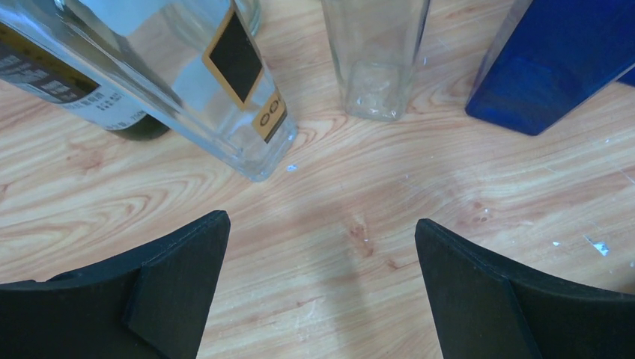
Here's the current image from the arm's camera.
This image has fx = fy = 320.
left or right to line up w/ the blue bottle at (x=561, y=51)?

right

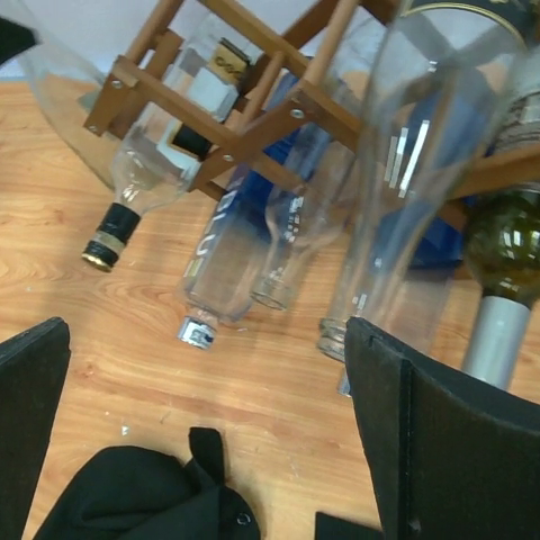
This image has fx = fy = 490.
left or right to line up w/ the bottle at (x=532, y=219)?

right

